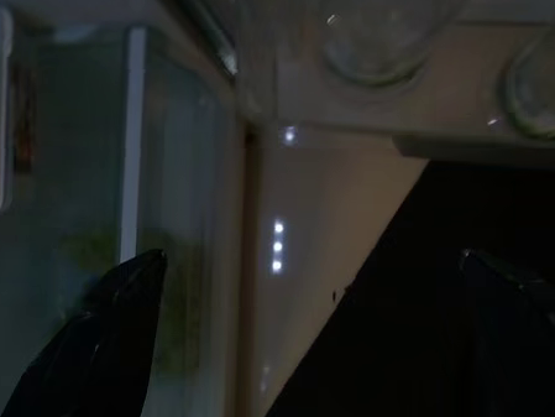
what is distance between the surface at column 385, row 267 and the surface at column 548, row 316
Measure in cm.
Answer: Roughly 54.7 cm.
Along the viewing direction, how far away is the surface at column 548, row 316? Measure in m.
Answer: It's roughly 0.077 m from the lens.
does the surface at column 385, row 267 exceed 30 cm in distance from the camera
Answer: yes
